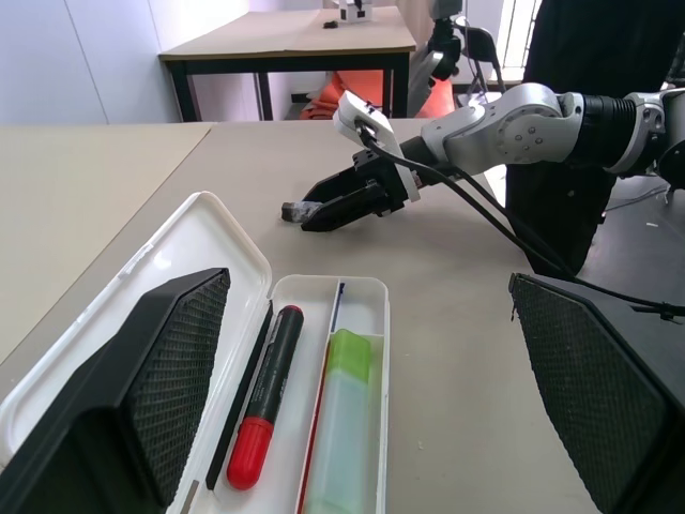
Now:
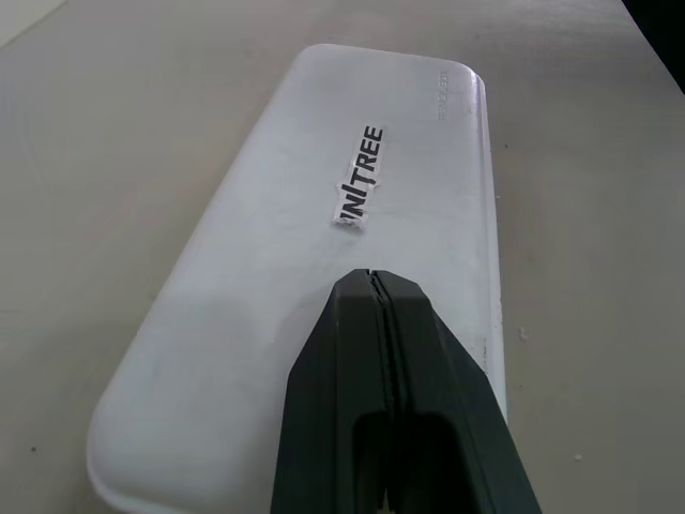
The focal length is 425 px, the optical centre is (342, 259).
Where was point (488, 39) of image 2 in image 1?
[410, 236]
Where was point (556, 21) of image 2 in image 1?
[456, 216]
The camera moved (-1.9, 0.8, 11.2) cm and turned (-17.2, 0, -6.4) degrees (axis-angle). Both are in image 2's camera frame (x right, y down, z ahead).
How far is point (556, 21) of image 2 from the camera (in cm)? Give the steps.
Match in image 1: (456, 216)
Lens distortion: small
With the camera's turn undone = (456, 216) rotated by (17.2, 0, 6.4) degrees = (477, 94)
Disparity in x = 477 - 556 = -79 px
Pixels from centre = 477 - 342 = 135 px
Depth = (focal length * move right - pixels from centre * move ahead) / disparity = (425 * (-1.9) - 135 * 11.2) / (-79) = (-807.5 - 1512) / (-79) = -2319.5 / (-79) = 29.4 cm
